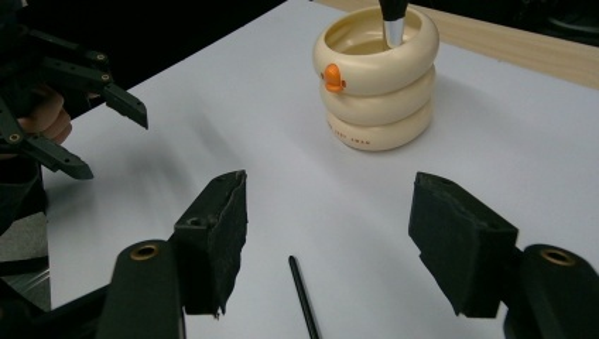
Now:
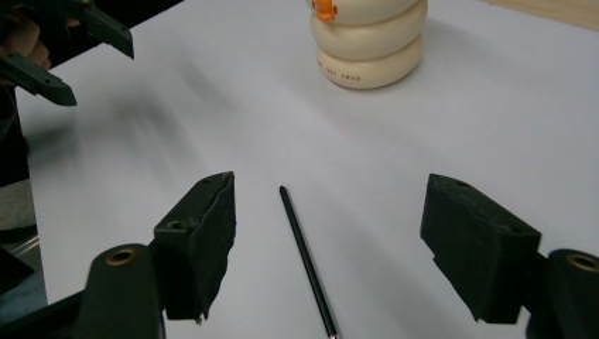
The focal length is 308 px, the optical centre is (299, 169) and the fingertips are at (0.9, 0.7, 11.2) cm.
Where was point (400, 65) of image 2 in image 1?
[410, 129]
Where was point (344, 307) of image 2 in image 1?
out of view
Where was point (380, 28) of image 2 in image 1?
[389, 98]
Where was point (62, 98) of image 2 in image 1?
[81, 174]
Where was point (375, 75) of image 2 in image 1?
[385, 139]
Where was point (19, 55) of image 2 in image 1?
[43, 137]
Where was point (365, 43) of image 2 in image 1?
[374, 110]
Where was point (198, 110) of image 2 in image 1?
[210, 164]
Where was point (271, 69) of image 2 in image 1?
[283, 126]
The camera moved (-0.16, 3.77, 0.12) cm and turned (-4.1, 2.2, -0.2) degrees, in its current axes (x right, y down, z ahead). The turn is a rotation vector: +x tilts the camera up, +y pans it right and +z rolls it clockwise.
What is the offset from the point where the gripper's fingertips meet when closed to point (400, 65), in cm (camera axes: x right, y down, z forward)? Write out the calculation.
In image 1: (410, 129)
Lens distortion: small
Without the rotation = (410, 129) rotated by (4.1, -2.2, 0.2) degrees = (398, 107)
Shift in y = 107 - 65 = 42 px
Pixels from centre = 107 - 169 = -62 px
Depth = (focal length × move down - pixels from centre × move ahead) / shift = (308 × 3.77 - (-62) × 0.12) / 42 = (1161.16 - (-7.44)) / 42 = 1168.6 / 42 = 27.8 cm
Right of the camera = (x - centre x) × depth / focal length = (400 - 299) × 27.8 / 308 = 9.1 cm
Down from the camera = (y - centre y) × depth / focal length = (65 - 169) × 27.8 / 308 = -9.4 cm
From the fingertips = (right, down, depth) - fingertips = (9.1, -9.4, 27.8) - (0.9, 0.7, 11.2) = (8.2, -10.1, 16.6) cm
Between the fingers? no
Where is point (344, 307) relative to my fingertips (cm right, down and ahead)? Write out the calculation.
In image 1: out of view, so can't triangulate
Estimated depth ≈ 18.8 cm
Right of the camera = (x - centre x) × depth / focal length = (344 - 299) × 18.8 / 308 = 2.7 cm
Down from the camera = (y - centre y) × depth / focal length = (307 - 169) × 18.8 / 308 = 8.4 cm
From the fingertips = (right, down, depth) - fingertips = (2.7, 8.4, 18.8) - (0.9, 0.7, 11.2) = (1.8, 7.7, 7.6) cm
Between the fingers? no
